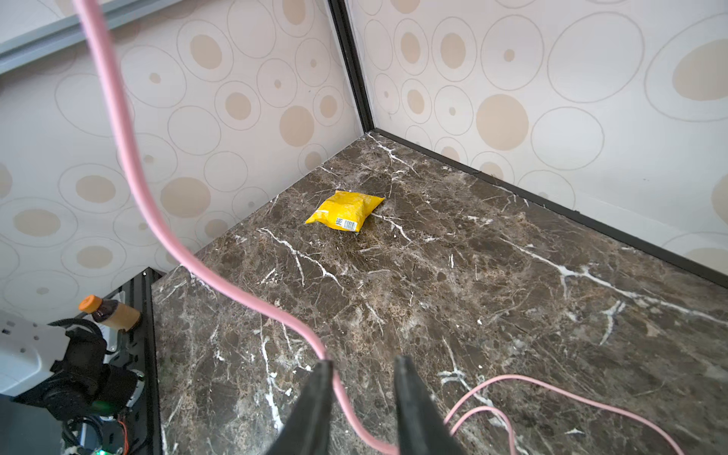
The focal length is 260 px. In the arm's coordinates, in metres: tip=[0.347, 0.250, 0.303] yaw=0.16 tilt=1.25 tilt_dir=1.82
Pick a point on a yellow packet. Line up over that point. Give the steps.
Yellow packet: pixel (345, 211)
Where the gripper would land: (422, 449)
Gap right in the image ≈ -0.091 m
Gap up in the image ≈ 0.343 m
Image right, in the arm's axes = (cos(yaw), sin(yaw)) = (cos(0.16), sin(0.16)) = (0.987, 0.159)
Image up, in the arm's axes = (-sin(yaw), cos(yaw)) = (-0.159, 0.987)
Move = gap right × image right + gap up × image up = -0.091 × (0.987, 0.159) + 0.343 × (-0.159, 0.987) = (-0.144, 0.324) m
New position = tip + move = (0.347, 0.250) + (-0.144, 0.324) = (0.203, 0.574) m
Distance to move = √((-0.144)² + 0.324²) = 0.355 m
Already lined up (within 0.02 m)? 0.355 ≥ 0.02, so no
